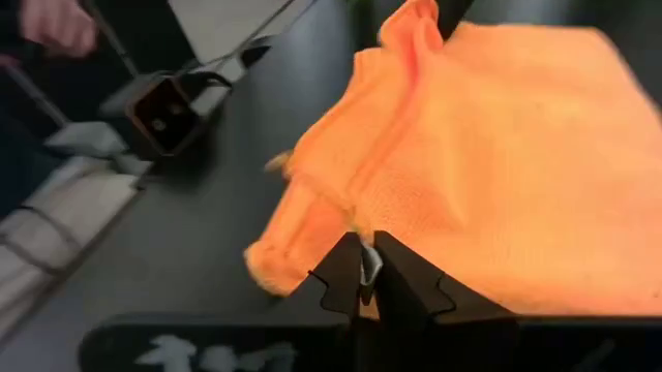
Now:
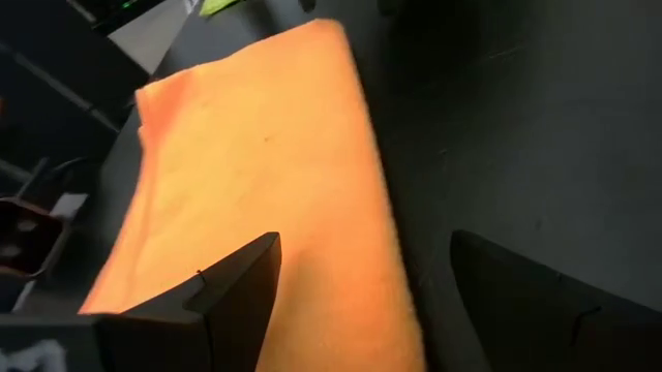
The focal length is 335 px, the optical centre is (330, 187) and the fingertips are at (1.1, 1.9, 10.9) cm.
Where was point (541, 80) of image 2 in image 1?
out of view
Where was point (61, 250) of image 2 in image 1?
[188, 144]
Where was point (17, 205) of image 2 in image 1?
[173, 85]
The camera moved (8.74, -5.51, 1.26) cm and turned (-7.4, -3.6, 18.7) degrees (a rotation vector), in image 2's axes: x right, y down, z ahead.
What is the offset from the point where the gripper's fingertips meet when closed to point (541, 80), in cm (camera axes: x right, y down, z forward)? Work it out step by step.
Same point in image 1: out of view, so can't triangulate
Estimated depth: about 11.6 cm
Right of the camera = (x - centre x) * depth / focal length = (541 - 330) * 11.6 / 335 = 7.3 cm
Down from the camera = (y - centre y) * depth / focal length = (80 - 187) * 11.6 / 335 = -3.7 cm
From the fingertips = (right, down, depth) - fingertips = (7.3, -3.7, 11.6) - (1.1, 1.9, 10.9) = (6.2, -5.6, 0.7) cm
Between the fingers? no
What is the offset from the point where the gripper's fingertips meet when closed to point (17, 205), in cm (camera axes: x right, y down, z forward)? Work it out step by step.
Same point in image 1: (173, 85)
Lens distortion: small
Without the rotation = (173, 85) rotated by (7.4, 3.6, -18.7) degrees = (161, 94)
Disparity in x = 161 - 17 = 144 px
Pixels from centre = 161 - 330 = -169 px
Depth = (focal length * move right - pixels from centre * move ahead) / disparity = (335 * 8.74 - (-169) * 1.26) / 144 = (2927.9 - (-212.94)) / 144 = 3140.84 / 144 = 21.8 cm
Right of the camera: about -20.7 cm
Down from the camera: about 1.2 cm
From the fingertips = (right, down, depth) - fingertips = (-20.7, 1.2, 21.8) - (1.1, 1.9, 10.9) = (-21.8, -0.7, 10.9) cm
Between the fingers? no
